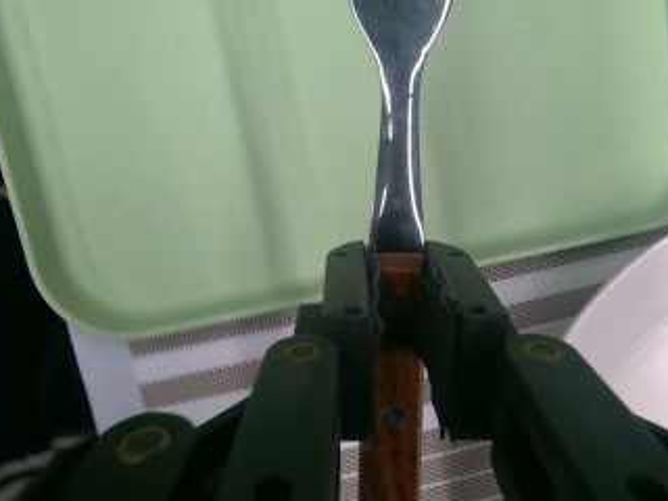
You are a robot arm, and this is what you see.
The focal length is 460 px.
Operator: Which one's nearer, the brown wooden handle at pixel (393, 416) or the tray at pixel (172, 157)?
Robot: brown wooden handle
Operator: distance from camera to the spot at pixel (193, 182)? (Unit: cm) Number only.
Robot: 17.9
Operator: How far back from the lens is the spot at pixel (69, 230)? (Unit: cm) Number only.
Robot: 18.0
